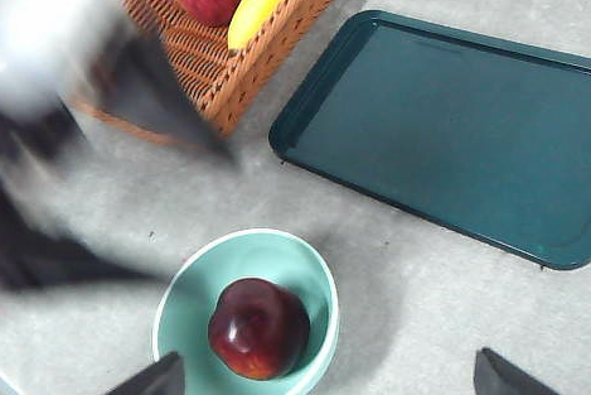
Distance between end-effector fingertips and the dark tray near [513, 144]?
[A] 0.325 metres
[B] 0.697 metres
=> A
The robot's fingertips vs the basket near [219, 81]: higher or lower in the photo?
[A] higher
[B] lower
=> B
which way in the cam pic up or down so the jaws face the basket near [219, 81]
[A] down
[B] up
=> B
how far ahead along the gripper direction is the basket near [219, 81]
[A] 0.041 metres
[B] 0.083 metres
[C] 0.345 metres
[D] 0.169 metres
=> C
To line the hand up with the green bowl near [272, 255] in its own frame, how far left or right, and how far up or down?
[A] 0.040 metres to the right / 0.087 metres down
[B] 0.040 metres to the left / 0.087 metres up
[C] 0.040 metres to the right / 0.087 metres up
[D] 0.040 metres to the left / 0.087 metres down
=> D
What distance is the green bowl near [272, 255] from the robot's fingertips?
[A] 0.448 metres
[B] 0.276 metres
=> B
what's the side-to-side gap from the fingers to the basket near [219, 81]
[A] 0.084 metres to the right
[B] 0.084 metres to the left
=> B
